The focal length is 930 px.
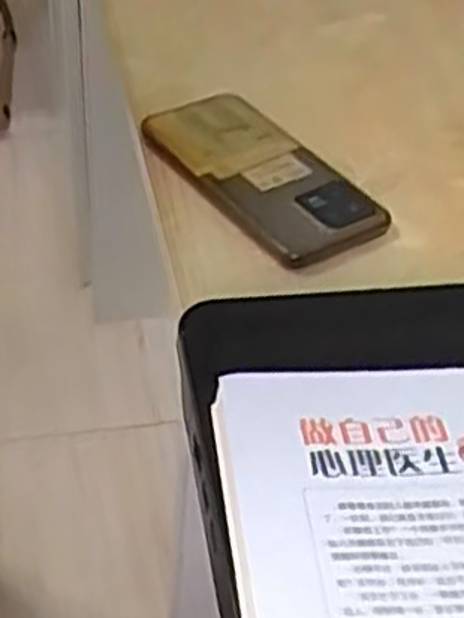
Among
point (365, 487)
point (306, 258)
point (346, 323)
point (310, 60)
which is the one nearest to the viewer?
point (365, 487)

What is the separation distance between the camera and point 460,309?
454 millimetres

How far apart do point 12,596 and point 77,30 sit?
29.52 inches

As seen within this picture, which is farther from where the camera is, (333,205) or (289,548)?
(333,205)

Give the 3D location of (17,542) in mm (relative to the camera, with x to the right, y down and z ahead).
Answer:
(-299, 324, 1253)

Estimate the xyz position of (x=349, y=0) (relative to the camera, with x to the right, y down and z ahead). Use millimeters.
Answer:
(98, -257, 835)

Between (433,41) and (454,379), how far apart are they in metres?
0.440

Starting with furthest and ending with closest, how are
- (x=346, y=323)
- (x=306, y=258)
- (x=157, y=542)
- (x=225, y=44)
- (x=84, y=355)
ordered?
(x=84, y=355) > (x=157, y=542) > (x=225, y=44) > (x=306, y=258) > (x=346, y=323)

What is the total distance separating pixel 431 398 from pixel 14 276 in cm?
136.8

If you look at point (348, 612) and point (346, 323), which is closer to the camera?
point (348, 612)

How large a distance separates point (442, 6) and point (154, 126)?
31.1 centimetres

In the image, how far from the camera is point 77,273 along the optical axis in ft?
5.217

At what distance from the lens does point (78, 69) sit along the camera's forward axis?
1.310 metres

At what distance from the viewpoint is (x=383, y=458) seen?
346 mm

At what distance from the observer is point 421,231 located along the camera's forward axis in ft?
1.766

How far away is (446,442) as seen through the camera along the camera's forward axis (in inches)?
13.98

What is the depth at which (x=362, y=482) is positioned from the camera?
337 mm

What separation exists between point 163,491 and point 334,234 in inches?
32.66

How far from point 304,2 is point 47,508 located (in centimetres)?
77.5

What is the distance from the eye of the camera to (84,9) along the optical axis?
45.10 inches

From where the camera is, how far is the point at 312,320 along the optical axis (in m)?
0.440

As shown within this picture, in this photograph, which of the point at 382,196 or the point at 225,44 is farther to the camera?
the point at 225,44

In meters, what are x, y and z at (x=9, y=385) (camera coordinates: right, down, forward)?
(-0.414, 0.141, 1.708)
